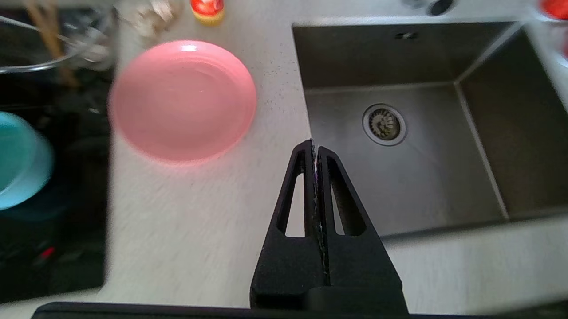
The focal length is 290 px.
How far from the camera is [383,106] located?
0.748 metres

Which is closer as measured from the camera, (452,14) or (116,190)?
(116,190)

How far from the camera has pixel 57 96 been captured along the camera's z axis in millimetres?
407

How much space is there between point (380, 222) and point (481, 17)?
1.578 feet

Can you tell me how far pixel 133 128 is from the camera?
1.260ft

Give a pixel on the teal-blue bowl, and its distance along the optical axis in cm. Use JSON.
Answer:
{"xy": [19, 160], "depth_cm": 34.3}

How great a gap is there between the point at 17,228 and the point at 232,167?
267 millimetres

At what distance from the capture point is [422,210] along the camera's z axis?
66.2cm

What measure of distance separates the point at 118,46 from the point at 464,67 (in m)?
0.781

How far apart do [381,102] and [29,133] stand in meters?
0.702

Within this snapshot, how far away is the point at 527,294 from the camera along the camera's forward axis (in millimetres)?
401

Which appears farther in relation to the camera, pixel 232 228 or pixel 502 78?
pixel 502 78

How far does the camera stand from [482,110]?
0.724 m

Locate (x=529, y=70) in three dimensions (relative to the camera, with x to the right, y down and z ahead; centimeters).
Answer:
(51.6, -19.8, 60.5)

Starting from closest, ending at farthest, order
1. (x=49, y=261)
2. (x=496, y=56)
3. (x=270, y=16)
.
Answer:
1. (x=49, y=261)
2. (x=270, y=16)
3. (x=496, y=56)

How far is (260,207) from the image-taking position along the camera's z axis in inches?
15.44

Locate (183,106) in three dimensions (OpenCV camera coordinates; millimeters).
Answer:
(-150, -86, 430)

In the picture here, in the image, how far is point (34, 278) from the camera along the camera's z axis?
0.333 m
